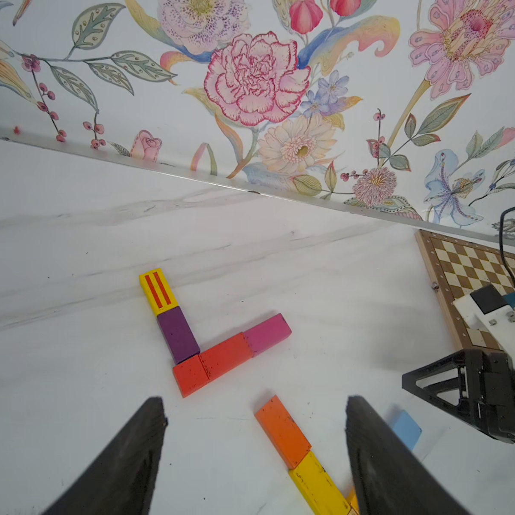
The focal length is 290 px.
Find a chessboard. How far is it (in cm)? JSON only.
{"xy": [464, 265], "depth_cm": 54.4}
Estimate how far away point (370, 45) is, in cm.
41.7
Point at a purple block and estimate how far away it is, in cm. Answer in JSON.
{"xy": [175, 328], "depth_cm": 33.7}
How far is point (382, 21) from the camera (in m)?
0.395
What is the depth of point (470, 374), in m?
0.277
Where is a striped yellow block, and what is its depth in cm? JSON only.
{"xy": [155, 285], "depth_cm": 36.0}
